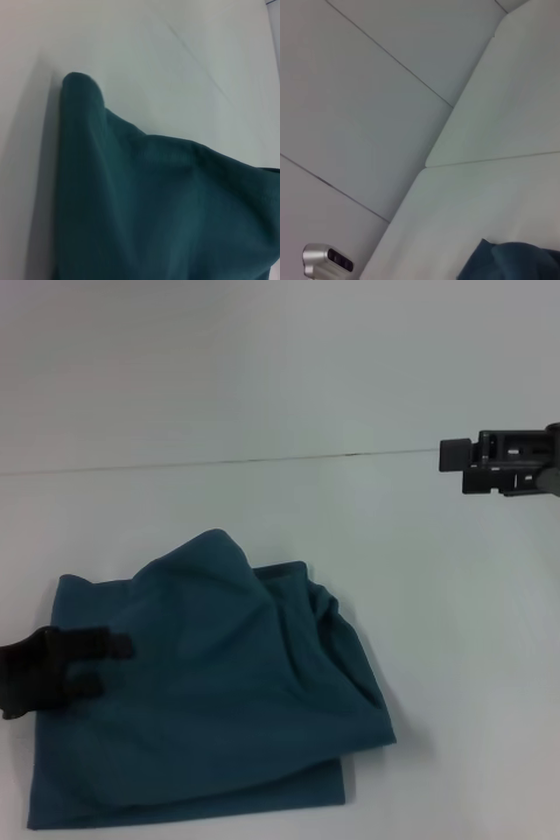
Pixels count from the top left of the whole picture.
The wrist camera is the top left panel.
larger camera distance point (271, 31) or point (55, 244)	point (271, 31)
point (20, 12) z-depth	21 cm
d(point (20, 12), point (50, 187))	11 cm
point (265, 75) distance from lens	84 cm
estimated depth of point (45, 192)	20 cm
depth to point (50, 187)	20 cm
